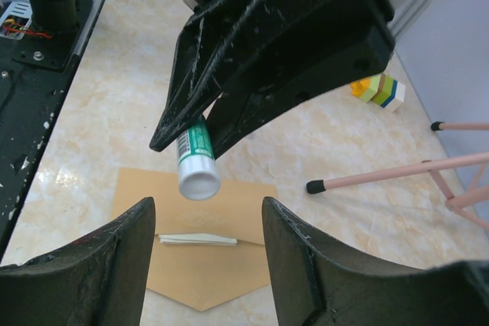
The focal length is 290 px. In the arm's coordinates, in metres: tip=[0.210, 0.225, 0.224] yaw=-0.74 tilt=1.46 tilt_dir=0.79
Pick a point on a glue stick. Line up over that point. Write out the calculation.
Glue stick: at (199, 178)
Spot straight below the gripper: (209, 205)
Offset right in the picture ≈ -0.009 m
Offset up in the picture ≈ 0.005 m
Picture right, in the arm's axes = (cos(yaw), sin(yaw)) = (cos(-0.74), sin(-0.74)) = (0.738, -0.674)
Picture up, in the arm's axes = (-sin(yaw), cos(yaw)) = (0.674, 0.738)
Move = offset right · picture right + offset up · picture up = -0.009 · (0.738, -0.674) + 0.005 · (0.674, 0.738) = (-0.003, 0.010) m
Goal = tip + move = (0.210, 0.225) + (-0.003, 0.010) = (0.207, 0.235) m
Distance to move = √((-0.003)² + 0.010²) = 0.010 m
Lined up to begin with (within 0.02 m)? 0.010 < 0.02, so yes
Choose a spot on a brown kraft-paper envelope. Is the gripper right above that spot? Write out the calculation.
Brown kraft-paper envelope: at (201, 274)
Spot straight below the gripper: (209, 205)
Offset right in the picture ≈ 0.052 m (as if seen from straight overhead; perspective puts the point's pixel left of the landing spot)
Offset up in the picture ≈ 0.015 m (as if seen from straight overhead; perspective puts the point's pixel below the landing spot)
Picture right, in the arm's axes = (cos(yaw), sin(yaw)) = (cos(-0.74), sin(-0.74)) = (0.738, -0.674)
Picture up, in the arm's axes = (-sin(yaw), cos(yaw)) = (0.674, 0.738)
Move = offset right · picture right + offset up · picture up = 0.052 · (0.738, -0.674) + 0.015 · (0.674, 0.738) = (0.048, -0.024) m
Goal = tip + move = (0.210, 0.225) + (0.048, -0.024) = (0.258, 0.201) m
Distance to move = √(0.048² + (-0.024)²) = 0.054 m
Lined up (within 0.02 m)? 0.054 ≥ 0.02, so no
